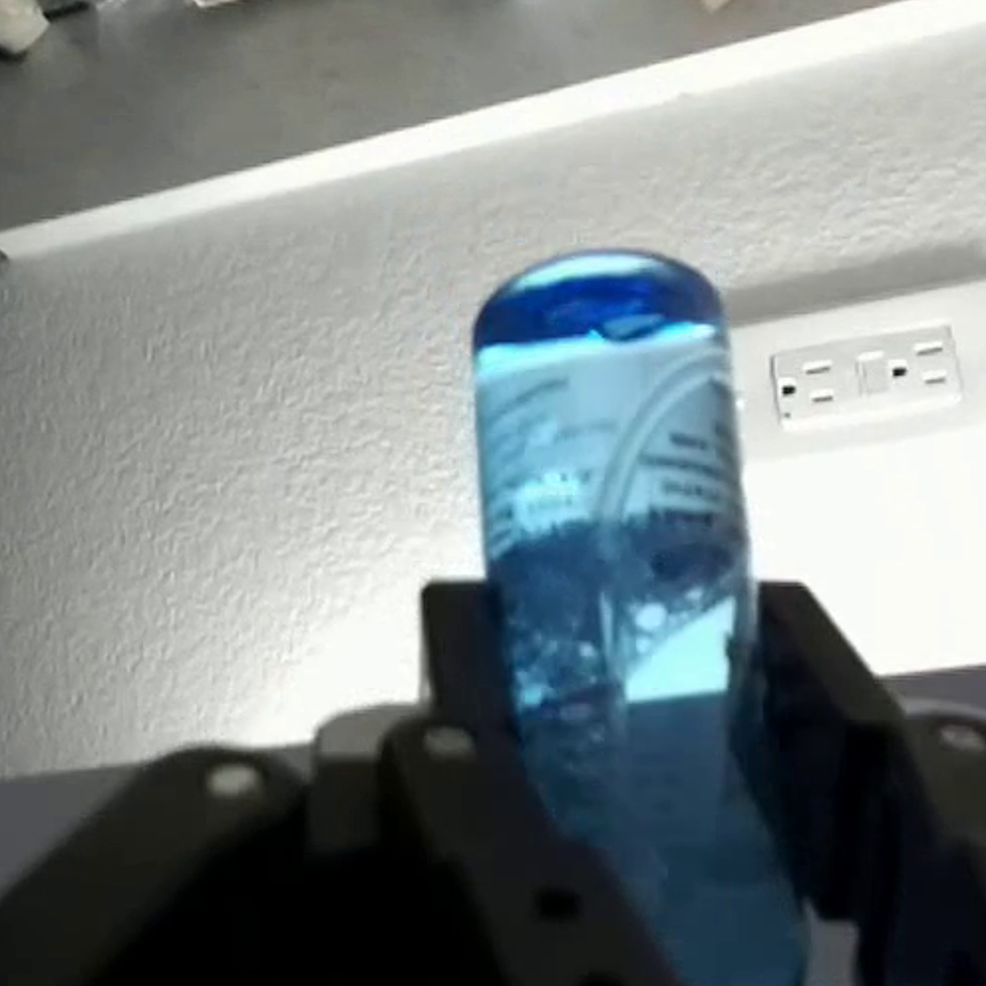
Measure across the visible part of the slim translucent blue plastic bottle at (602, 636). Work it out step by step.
Physical size ≈ 2.7 cm
Opposite edges: (500, 650), (757, 616)
Size in the image = √((757 − 500)² + (650 − 616)²) = 259 px
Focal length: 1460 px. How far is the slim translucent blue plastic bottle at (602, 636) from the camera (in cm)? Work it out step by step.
Depth = focal length × physical size / size in the image = 1460 × 2.7 / 259 = 15.2 cm
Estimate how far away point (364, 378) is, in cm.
63.8
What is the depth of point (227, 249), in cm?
68.2
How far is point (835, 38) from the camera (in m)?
0.599
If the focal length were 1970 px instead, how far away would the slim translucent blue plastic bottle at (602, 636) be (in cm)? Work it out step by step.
Depth = focal length × physical size / size in the image = 1970 × 2.7 / 259 = 20.5 cm
